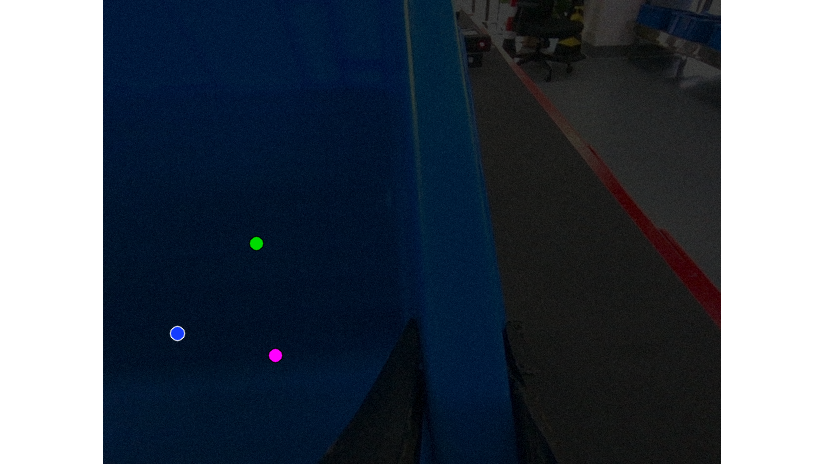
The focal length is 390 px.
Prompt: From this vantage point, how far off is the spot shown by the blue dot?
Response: 23.6 cm.

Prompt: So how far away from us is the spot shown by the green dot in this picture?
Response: 24.1 cm.

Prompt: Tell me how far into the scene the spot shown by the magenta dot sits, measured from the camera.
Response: 22.9 cm.

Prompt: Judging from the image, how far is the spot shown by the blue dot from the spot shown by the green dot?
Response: 7.3 cm.

